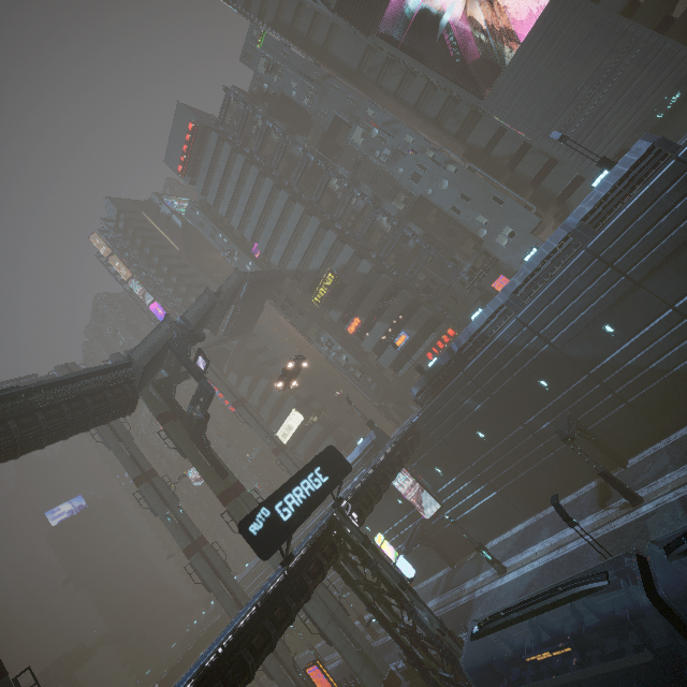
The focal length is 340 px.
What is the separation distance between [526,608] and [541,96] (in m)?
37.7

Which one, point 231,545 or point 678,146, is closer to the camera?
point 678,146

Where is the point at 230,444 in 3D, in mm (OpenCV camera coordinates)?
(-24541, 21982, 74438)

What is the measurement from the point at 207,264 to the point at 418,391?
57.4 m

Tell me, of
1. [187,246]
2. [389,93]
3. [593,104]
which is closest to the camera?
[593,104]

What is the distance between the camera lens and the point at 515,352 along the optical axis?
2584 cm

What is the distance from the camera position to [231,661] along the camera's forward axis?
14094mm

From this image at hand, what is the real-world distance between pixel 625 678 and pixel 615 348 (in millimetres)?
17672

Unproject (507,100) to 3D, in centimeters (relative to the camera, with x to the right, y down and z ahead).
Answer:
(1506, -2236, 3159)

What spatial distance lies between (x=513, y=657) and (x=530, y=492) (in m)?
16.1

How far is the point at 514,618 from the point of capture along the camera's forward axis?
12703mm

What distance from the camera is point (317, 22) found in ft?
139

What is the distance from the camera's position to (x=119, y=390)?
25.1m

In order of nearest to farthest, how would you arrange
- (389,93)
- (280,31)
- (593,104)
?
1. (593,104)
2. (389,93)
3. (280,31)

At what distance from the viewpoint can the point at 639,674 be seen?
1177 centimetres

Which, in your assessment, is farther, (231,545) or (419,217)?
(231,545)

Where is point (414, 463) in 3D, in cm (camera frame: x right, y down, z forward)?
(679, 1138, 3266)

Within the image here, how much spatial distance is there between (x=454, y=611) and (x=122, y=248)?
79128 mm

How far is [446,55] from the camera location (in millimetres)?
49500

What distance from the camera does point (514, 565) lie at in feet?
81.9

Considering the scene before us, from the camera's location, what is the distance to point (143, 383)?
29531 mm

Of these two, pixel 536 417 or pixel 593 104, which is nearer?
pixel 536 417

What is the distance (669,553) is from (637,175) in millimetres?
21175
